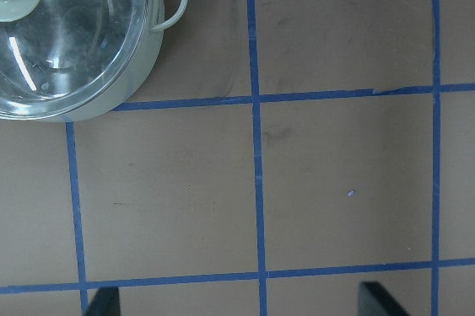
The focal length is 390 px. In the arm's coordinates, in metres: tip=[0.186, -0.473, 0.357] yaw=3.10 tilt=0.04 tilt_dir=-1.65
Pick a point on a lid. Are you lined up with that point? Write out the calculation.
Lid: pixel (39, 24)
Spot straight below the gripper: (216, 179)
Gap right in the picture ≈ -0.199 m
Gap up in the picture ≈ 0.188 m
Picture right, in the arm's axes = (cos(yaw), sin(yaw)) = (cos(3.10), sin(3.10)) = (-0.999, 0.042)
Picture up, in the arm's axes = (-sin(yaw), cos(yaw)) = (-0.042, -0.999)
Move = gap right × picture right + gap up × picture up = -0.199 × (-0.999, 0.042) + 0.188 × (-0.042, -0.999) = (0.191, -0.196) m
Goal = tip + move = (0.186, -0.473) + (0.191, -0.196) = (0.377, -0.669) m
Length of the move = √(0.191² + (-0.196)²) = 0.274 m
Lined up (within 0.02 m)? 0.274 ≥ 0.02, so no
